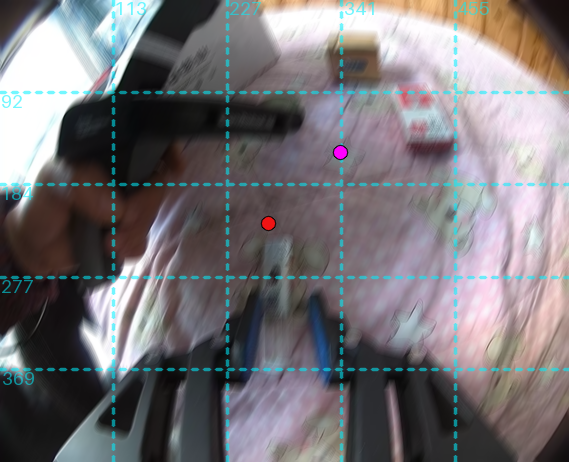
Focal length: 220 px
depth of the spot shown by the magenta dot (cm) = 18.5
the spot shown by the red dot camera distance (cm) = 18.2
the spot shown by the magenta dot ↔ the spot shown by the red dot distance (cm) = 9.3
